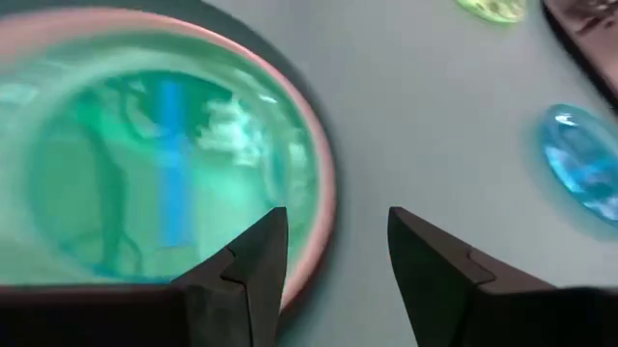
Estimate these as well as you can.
further back: the spot at pixel [570, 284] or the spot at pixel [150, 78] = The spot at pixel [570, 284].
the spot at pixel [234, 233] distance to camera = 0.173 m.
the spot at pixel [124, 196] camera distance = 0.162 m.
the spot at pixel [285, 14] distance from lens = 0.279 m.
